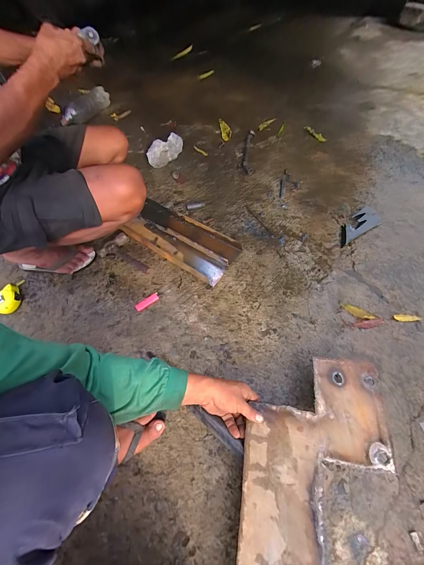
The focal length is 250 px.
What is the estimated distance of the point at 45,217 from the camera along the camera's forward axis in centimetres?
57.0

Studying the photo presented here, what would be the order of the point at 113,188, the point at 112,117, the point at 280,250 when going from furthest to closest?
the point at 112,117, the point at 280,250, the point at 113,188

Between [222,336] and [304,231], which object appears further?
[304,231]

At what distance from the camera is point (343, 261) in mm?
772

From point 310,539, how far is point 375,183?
1067 millimetres

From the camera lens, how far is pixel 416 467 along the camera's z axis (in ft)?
1.65

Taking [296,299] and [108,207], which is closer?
[108,207]

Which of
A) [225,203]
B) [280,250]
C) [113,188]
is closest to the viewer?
[113,188]

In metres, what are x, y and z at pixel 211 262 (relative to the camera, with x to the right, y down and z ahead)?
(-0.002, -0.061, 0.775)

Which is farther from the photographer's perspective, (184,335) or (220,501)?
(184,335)

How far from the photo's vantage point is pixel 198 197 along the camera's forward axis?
3.174 feet

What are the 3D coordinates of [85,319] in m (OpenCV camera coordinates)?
(-0.367, 0.106, 0.737)

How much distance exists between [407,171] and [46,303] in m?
1.40

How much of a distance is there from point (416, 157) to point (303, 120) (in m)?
0.53

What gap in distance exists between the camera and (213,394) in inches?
18.83

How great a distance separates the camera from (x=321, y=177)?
39.45 inches

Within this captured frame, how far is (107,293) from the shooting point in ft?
2.50

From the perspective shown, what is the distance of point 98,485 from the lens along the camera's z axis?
0.714 feet

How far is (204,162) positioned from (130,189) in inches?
23.73

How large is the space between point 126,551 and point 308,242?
0.86 meters

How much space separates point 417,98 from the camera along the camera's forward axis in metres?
1.35

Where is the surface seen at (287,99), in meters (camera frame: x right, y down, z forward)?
(0.386, -0.943, 1.309)

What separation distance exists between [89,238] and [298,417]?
634 mm
